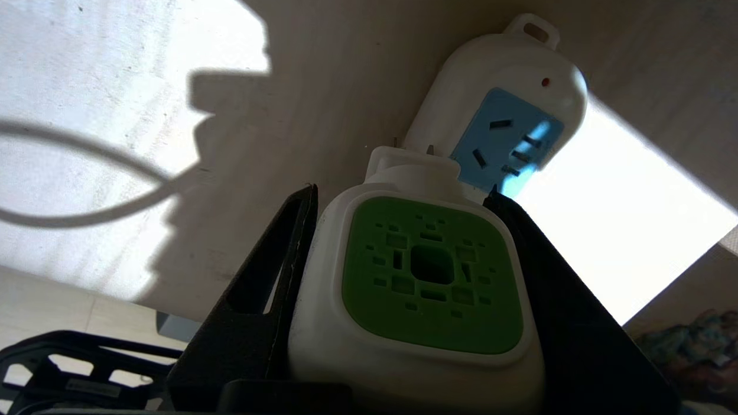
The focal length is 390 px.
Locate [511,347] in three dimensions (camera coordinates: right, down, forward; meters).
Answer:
(0.027, 0.027, 0.073)

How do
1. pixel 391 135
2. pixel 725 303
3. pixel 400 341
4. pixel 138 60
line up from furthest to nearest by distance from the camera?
pixel 725 303 > pixel 391 135 > pixel 138 60 > pixel 400 341

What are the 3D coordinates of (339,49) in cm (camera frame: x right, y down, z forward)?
(-1.1, -5.7, 14.0)

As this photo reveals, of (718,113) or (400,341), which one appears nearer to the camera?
(400,341)

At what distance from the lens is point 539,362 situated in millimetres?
76

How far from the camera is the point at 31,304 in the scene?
1032 mm

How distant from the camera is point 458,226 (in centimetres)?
9.3

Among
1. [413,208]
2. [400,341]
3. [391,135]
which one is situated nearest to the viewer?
[400,341]

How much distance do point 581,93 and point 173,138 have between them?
0.15 metres

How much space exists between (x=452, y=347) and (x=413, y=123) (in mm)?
104

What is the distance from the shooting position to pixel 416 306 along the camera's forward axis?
0.08 meters

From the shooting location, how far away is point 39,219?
15.2 centimetres

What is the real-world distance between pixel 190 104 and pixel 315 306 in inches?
4.00

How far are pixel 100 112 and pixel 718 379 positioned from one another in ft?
5.76

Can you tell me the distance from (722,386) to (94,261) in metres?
1.77

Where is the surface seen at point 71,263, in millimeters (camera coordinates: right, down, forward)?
(-128, 24, 164)

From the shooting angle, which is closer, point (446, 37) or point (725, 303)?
point (446, 37)

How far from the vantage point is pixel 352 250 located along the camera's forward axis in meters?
0.08

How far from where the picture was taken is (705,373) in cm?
122.6

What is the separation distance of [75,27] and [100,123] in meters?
0.03

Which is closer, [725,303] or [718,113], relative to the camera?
[718,113]

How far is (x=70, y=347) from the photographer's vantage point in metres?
0.33

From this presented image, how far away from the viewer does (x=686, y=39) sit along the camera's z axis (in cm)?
15.9
